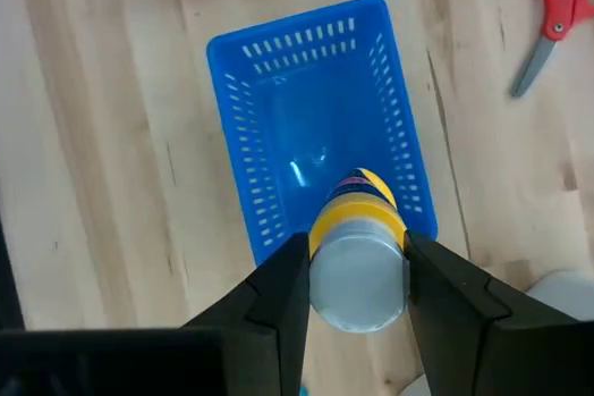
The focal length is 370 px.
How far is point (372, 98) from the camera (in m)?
0.27
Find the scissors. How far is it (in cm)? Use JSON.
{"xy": [570, 8], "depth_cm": 26.0}
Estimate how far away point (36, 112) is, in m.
0.29
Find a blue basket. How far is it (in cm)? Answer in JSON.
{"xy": [311, 91], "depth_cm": 27.7}
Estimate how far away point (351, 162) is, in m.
0.28
